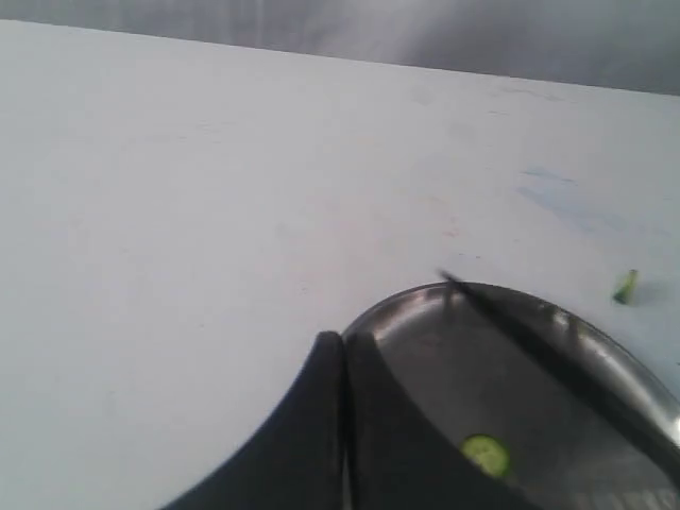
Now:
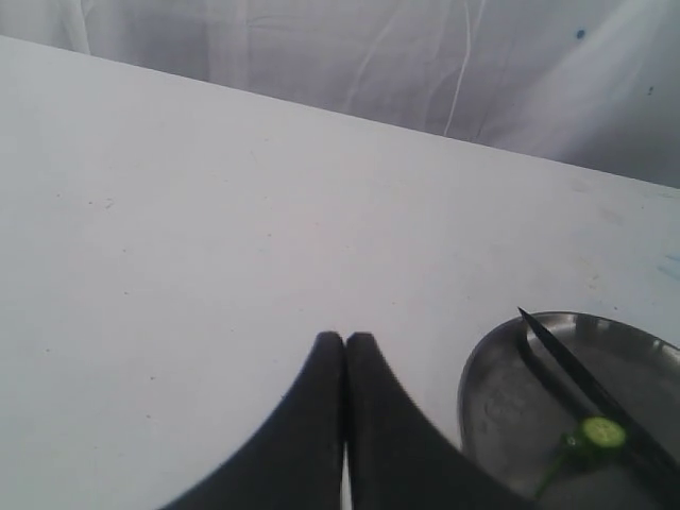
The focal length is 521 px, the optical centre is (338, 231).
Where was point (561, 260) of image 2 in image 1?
[411, 207]
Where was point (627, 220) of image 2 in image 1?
[478, 132]
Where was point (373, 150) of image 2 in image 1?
[161, 87]
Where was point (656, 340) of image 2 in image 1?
[523, 299]
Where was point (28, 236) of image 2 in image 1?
out of view
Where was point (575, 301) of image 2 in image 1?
[431, 261]
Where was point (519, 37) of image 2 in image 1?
out of view
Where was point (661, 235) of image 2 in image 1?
[515, 145]
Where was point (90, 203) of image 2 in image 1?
out of view
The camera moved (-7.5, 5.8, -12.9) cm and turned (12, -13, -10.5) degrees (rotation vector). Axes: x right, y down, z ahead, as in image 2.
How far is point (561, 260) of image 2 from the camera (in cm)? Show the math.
Match in image 1: (411, 207)
Lens distortion: small
With the camera's turn undone = (411, 207) rotated by (-12, 13, 10.5) degrees = (533, 345)
Parallax in y = 345 - 260 = 85 px
Pixels from centre = 345 - 231 = 114 px
Depth = (focal length × move down - pixels from centre × move ahead) / parallax = (521 × 5.8 - 114 × (-12.9)) / 85 = (3021.8 - (-1470.6)) / 85 = 4492.4 / 85 = 52.9 cm
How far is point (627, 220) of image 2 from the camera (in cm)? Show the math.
Match in image 1: (478, 132)
Lens distortion: small
With the camera's turn undone = (478, 132) rotated by (-12, 13, 10.5) degrees = (620, 279)
Parallax in y = 279 - 220 = 59 px
Pixels from centre = 279 - 231 = 48 px
Depth = (focal length × move down - pixels from centre × move ahead) / parallax = (521 × 5.8 - 48 × (-12.9)) / 59 = (3021.8 - (-619.2)) / 59 = 3641 / 59 = 61.7 cm
